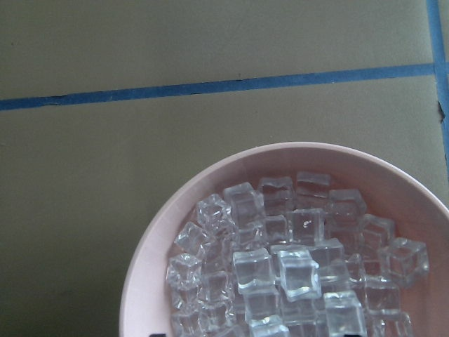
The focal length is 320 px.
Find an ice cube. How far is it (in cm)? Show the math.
Location: (404, 259)
Edges: (399, 237), (409, 287)
Apparent size = √((409 - 399)² + (287 - 237)²) = 51 px
True size ≈ 3.2 cm
Distance = focal length × true size / apparent size = 320 × 3.2 / 51 = 20.1 cm
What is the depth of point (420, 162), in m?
0.277
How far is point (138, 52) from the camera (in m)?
0.298
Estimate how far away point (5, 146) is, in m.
0.298
